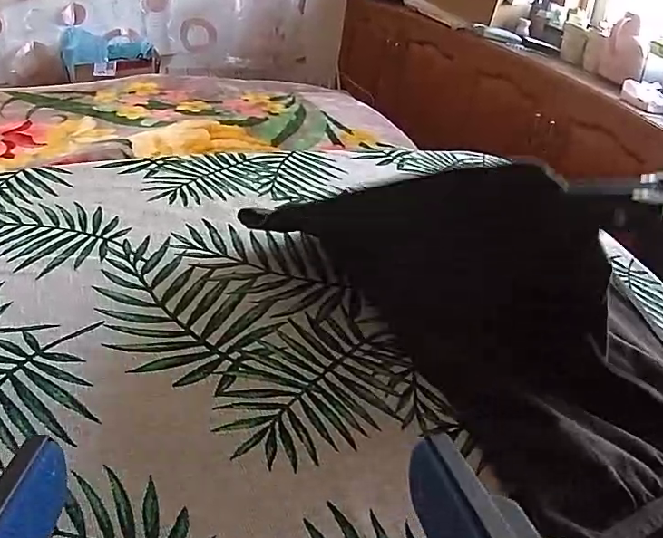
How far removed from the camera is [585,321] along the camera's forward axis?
10.64 inches

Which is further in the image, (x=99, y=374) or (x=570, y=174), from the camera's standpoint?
(x=570, y=174)

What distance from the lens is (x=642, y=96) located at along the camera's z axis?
1.294 meters

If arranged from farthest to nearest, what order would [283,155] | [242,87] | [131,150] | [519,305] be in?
[242,87] > [131,150] > [283,155] > [519,305]

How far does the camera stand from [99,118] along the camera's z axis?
1.084 meters

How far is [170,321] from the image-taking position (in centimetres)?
25.5

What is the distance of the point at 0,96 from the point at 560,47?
1728mm

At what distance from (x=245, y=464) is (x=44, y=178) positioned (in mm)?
253

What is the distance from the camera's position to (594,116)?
1366 mm

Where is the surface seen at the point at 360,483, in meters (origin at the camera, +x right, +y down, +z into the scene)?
(0.013, 0.080, 0.203)

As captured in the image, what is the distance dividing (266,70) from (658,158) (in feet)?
4.898

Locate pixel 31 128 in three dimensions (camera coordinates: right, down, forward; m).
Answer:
(-0.594, -0.298, 1.000)

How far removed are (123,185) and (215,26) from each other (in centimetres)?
182.8

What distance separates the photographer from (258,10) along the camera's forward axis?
1987mm

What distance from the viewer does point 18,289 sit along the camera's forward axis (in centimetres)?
24.9

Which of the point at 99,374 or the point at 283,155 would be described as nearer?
the point at 99,374

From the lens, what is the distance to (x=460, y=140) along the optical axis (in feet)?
5.913
